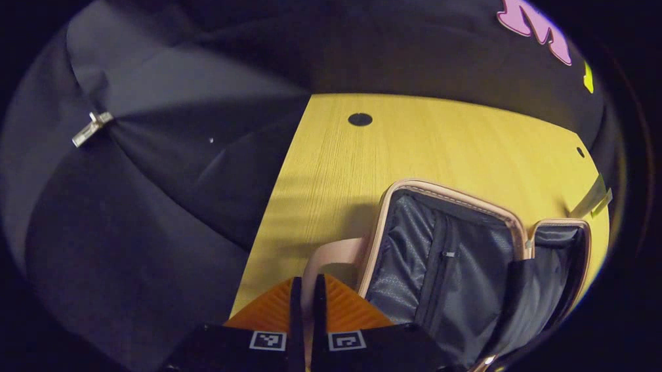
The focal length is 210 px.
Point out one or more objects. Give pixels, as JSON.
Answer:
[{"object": "suitcase", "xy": [447, 258]}]

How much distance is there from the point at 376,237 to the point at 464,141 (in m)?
0.35

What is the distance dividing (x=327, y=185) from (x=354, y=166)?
0.06m

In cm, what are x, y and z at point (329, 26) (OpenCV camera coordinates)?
(0.8, -37.8, 31.9)

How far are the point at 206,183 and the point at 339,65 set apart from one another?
447 mm

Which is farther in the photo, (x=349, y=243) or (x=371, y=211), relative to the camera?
(x=371, y=211)

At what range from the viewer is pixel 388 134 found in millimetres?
392

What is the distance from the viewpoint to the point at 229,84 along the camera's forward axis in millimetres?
398

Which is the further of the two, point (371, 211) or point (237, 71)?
point (237, 71)

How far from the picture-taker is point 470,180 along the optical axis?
30.8 centimetres

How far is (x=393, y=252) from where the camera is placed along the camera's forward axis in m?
0.19

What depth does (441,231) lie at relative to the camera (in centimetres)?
20.7

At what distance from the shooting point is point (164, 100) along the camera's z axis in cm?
31.7

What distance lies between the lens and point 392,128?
1.318 ft

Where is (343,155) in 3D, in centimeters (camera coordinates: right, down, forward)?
(2.3, -6.1, 36.8)

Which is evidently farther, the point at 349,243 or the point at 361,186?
the point at 361,186

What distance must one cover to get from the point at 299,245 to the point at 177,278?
11.83 inches

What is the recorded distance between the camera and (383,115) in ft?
1.42
